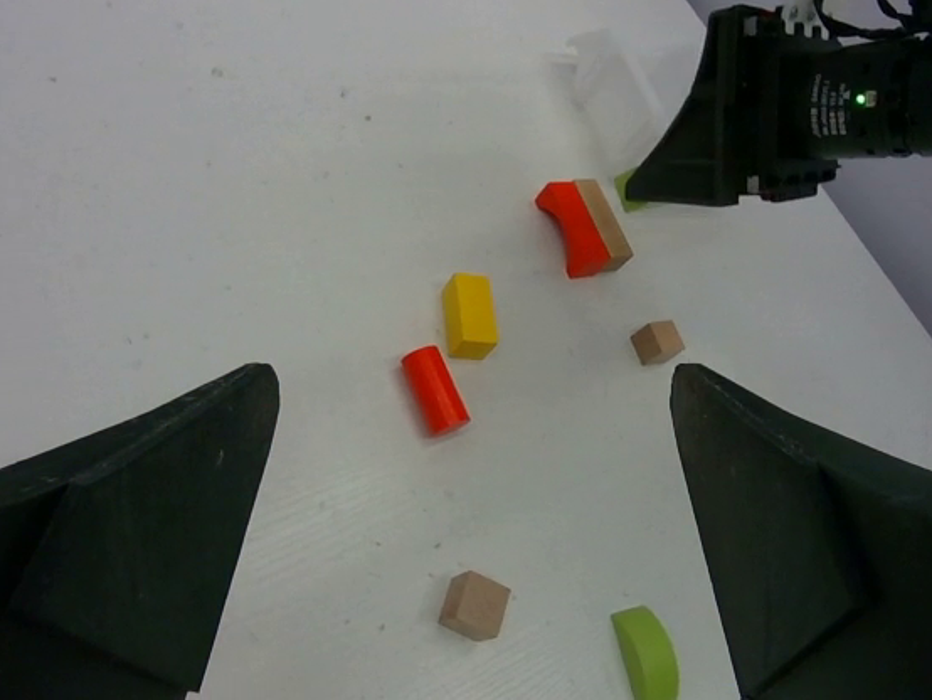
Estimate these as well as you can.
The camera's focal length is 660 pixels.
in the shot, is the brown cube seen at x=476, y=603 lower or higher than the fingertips lower
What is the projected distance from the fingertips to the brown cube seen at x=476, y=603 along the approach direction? about 2.6 centimetres
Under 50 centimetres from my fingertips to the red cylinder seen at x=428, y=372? yes
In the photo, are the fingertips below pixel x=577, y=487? no
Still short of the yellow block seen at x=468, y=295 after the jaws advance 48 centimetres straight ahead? no
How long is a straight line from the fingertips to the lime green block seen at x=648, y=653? about 29.7 centimetres
